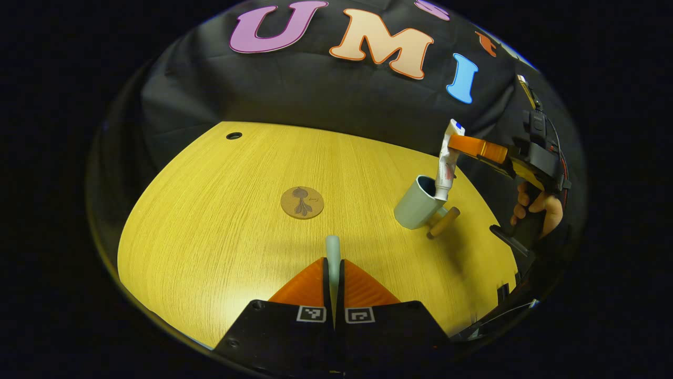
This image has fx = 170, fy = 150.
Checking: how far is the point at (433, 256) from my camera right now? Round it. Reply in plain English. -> From where the picture was taken, the point at (433, 256) is about 27 centimetres away.
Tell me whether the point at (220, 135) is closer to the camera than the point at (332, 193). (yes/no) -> no
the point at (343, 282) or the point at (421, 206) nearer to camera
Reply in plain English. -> Comparing the point at (343, 282) with the point at (421, 206), the nearer to the camera is the point at (343, 282).
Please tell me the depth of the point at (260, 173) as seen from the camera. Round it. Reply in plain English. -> The distance between the camera and the point at (260, 173) comes out to 34 centimetres.
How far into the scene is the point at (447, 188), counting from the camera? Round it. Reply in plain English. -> From the look of it, the point at (447, 188) is 23 centimetres from the camera.
